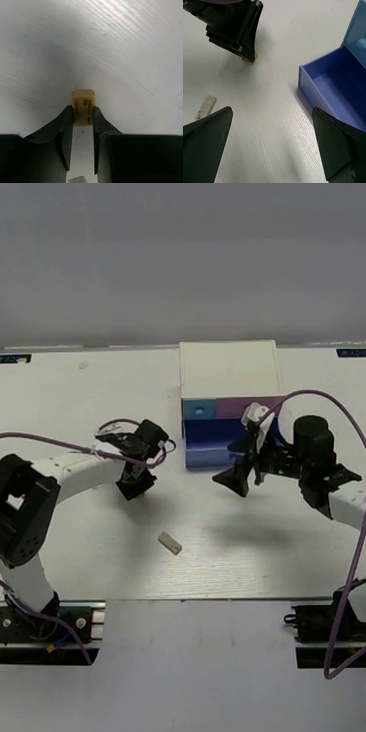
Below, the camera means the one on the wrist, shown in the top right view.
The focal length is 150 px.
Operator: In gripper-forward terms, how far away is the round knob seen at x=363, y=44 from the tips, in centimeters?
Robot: 9.1 centimeters
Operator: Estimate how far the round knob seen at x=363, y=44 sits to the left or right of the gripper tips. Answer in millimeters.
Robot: Right 117 millimeters
